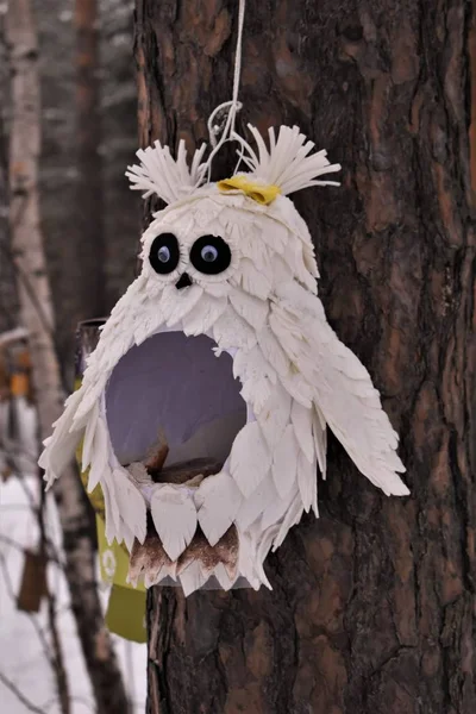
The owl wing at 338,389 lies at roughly 89.5 centimeters from the camera.
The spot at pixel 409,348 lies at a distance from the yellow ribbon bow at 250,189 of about 18.8 centimeters.
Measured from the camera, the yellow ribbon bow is 88.9 centimeters away.
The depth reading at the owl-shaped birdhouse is 92.2 centimeters.
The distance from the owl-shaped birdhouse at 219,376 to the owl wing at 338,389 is 9.6 centimeters.
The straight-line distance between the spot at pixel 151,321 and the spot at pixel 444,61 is 32.0 centimeters.
